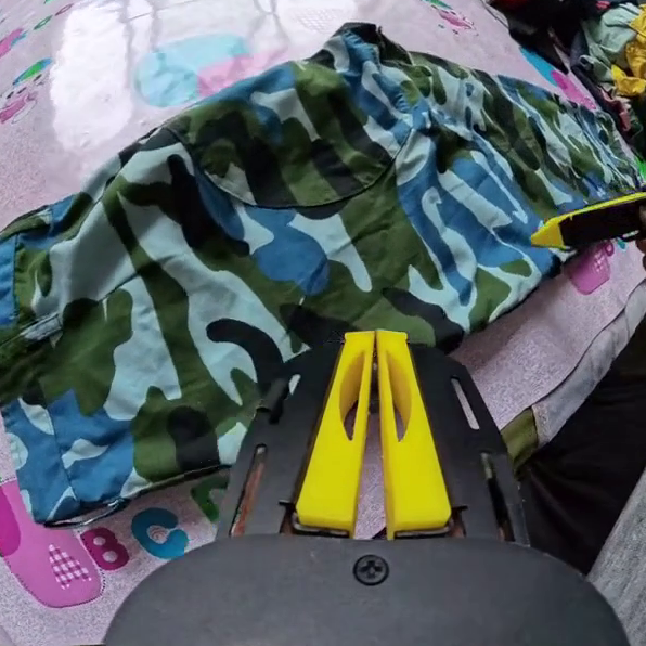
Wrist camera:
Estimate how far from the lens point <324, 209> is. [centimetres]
The camera is 25.0 cm from point <324, 209>.
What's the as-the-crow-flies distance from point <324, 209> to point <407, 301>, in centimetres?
Estimated: 10.4 cm.
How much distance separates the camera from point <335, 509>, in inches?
It's 2.4 in away.
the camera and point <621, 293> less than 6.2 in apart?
no
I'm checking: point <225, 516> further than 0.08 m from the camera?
no
